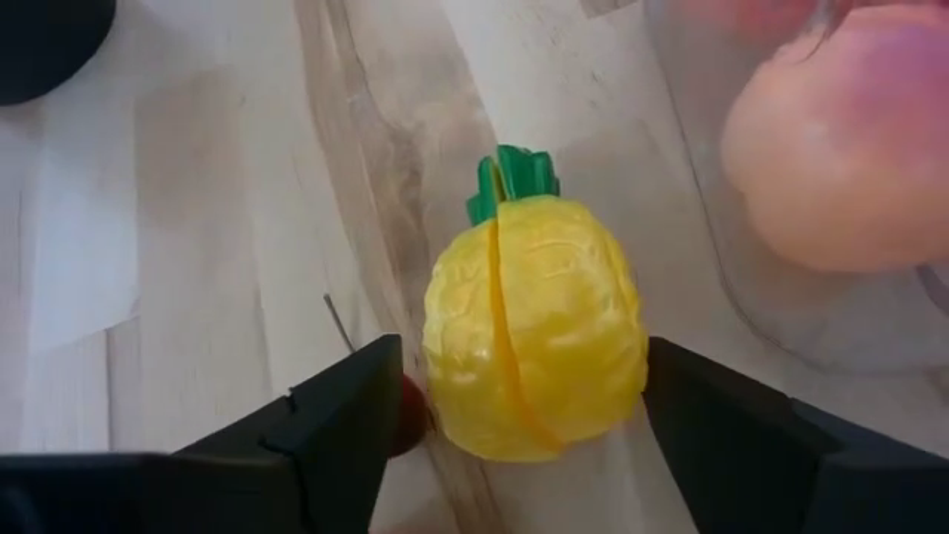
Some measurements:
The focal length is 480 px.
the yellow pineapple measured width (centimeters): 4.3
